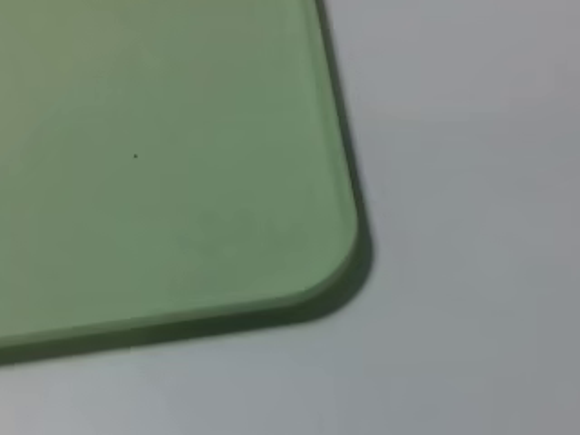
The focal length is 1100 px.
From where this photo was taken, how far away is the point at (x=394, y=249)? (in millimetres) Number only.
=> 431
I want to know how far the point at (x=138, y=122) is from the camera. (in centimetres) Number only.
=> 47.4
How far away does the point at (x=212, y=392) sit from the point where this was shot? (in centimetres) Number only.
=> 40.1
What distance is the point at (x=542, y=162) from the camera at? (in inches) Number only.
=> 17.7
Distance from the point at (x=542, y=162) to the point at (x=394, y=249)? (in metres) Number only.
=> 0.074
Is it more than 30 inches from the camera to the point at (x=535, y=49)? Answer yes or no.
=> no
